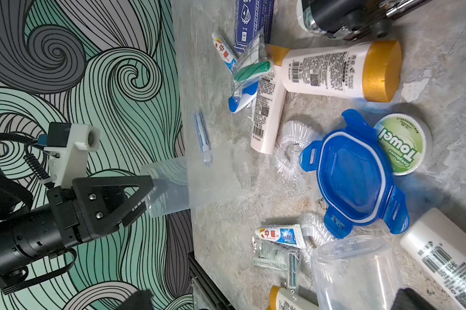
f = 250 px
### Sideways move to line up with the toothpaste tube located at x=287, y=235, please. (Unit: centimetres)
Right: 2.3 cm

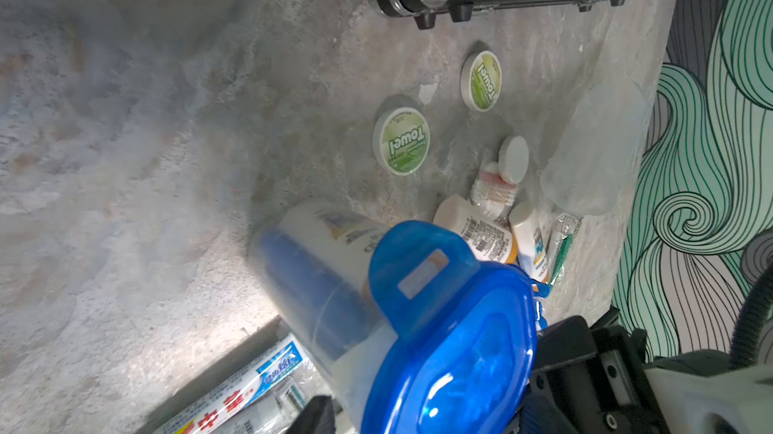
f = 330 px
### Sideways move to line up with the blue lid located at x=456, y=305, please. (Unit: centimetres)
Right: 0.9 cm

